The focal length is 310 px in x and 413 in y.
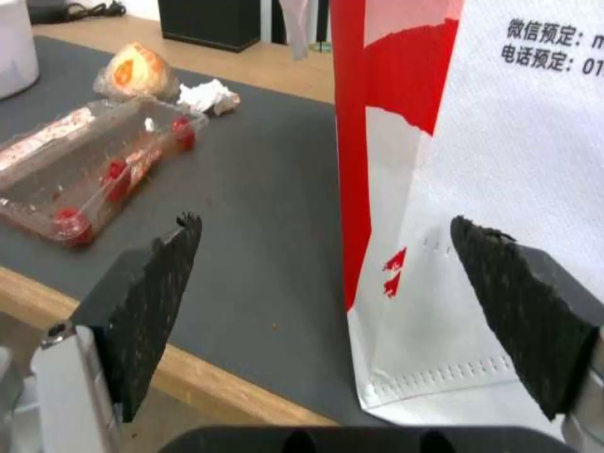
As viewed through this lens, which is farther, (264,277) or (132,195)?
(132,195)

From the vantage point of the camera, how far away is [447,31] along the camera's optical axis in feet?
0.377

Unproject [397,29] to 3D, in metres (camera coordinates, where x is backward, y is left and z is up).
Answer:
(-0.130, -0.040, 0.063)

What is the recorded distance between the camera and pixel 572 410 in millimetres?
77

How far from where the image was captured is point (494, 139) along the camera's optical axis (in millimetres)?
118

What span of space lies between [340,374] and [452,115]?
0.141 metres

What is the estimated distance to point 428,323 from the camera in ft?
0.502

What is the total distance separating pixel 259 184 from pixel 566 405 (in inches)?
12.13

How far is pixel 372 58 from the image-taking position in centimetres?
14.4

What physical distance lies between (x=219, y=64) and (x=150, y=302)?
59.8 centimetres

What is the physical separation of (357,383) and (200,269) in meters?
0.148

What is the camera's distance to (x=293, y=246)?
0.290 m

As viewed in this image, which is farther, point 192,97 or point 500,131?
point 192,97

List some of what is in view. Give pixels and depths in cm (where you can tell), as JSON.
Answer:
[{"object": "crumpled tissue", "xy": [207, 98], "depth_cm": 43.4}, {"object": "orange-tinted wad", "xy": [135, 72], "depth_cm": 44.0}, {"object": "takeout bag", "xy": [491, 189], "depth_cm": 12.4}, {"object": "clear hinged tray", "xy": [88, 176]}]

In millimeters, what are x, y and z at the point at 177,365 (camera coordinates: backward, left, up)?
(-203, 83, -69)

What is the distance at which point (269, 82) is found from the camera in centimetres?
57.0

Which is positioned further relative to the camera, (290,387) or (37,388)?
(290,387)

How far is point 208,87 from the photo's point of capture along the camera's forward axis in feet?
1.484
